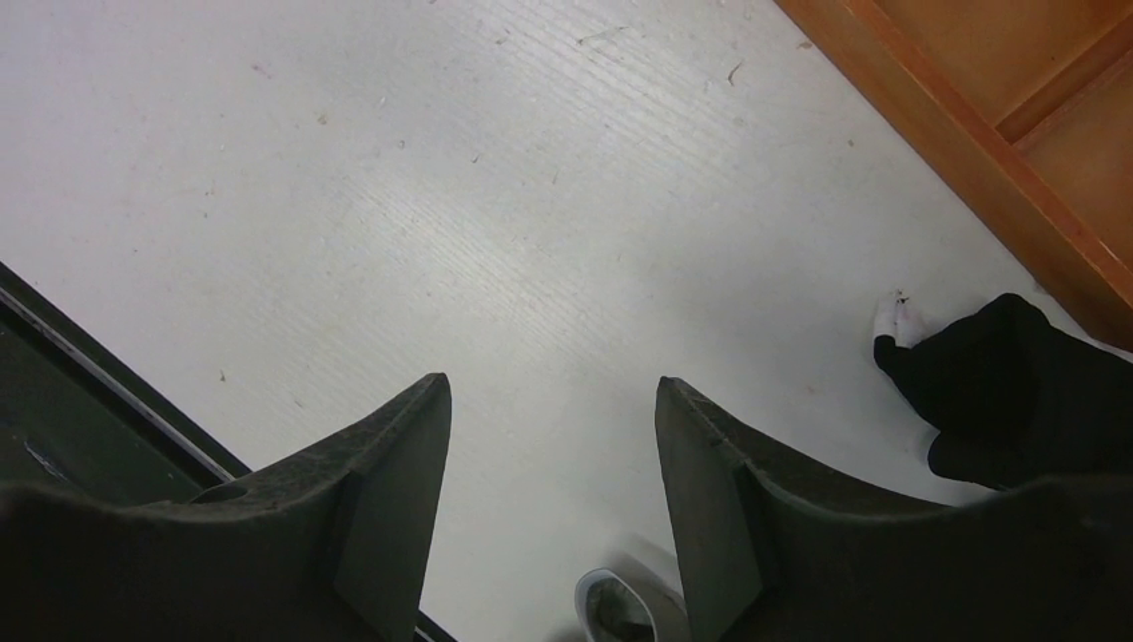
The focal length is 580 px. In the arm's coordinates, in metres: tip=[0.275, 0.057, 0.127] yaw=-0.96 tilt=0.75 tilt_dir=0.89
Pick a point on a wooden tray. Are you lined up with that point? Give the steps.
Wooden tray: at (997, 76)
Where the gripper would land, going straight down: (618, 319)
Error right in the picture ~ 0.141 m
Error up in the picture ~ 0.098 m
Picture right, in the arm's axes = (cos(yaw), sin(yaw)) = (cos(-0.96), sin(-0.96)) = (0.574, -0.819)
Picture up, in the arm's axes = (-sin(yaw), cos(yaw)) = (0.819, 0.574)
Move = error right * picture right + error up * picture up = 0.141 * (0.574, -0.819) + 0.098 * (0.819, 0.574) = (0.161, -0.059) m
New position = tip + move = (0.275, 0.057) + (0.161, -0.059) = (0.436, -0.002) m
Distance to move = sqrt(0.161**2 + (-0.059)**2) = 0.171 m
Lined up (within 0.02 m)? 0.171 >= 0.02, so no
